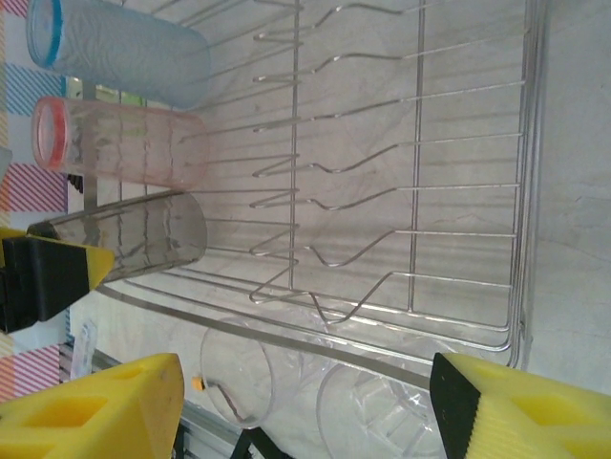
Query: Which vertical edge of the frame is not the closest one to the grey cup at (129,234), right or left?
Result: right
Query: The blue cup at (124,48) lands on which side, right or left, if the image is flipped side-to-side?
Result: right
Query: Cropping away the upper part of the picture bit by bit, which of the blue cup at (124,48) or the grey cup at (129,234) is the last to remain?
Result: the grey cup
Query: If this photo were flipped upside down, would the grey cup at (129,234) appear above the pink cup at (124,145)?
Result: yes
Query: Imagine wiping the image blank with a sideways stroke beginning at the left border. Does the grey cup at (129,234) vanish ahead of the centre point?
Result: yes
